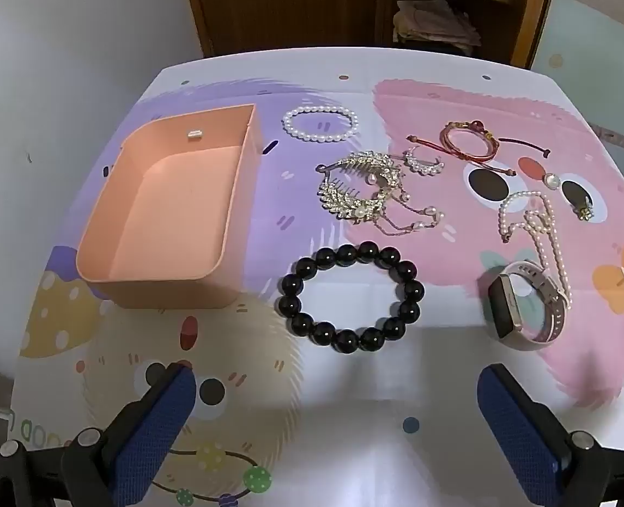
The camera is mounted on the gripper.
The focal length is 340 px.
In this photo, of the tablecloth at (389, 447) and the watch at (531, 306), the more distant one is the watch.
Of the box at (160, 208) and the point at (98, 32), the more distant from the viewpoint is the point at (98, 32).
The depth at the point at (244, 441) is 18.1 cm.
Between the point at (472, 302) and the point at (286, 61), the nearer to the camera turns out to be the point at (472, 302).
From the camera's viewpoint, the farther of the point at (281, 347) and the point at (119, 133) is the point at (119, 133).
Measured from the camera, the point at (552, 338) is 18.9 cm away.
As the crow flies, the watch at (531, 306) to the point at (286, 61) is 43.4 cm.
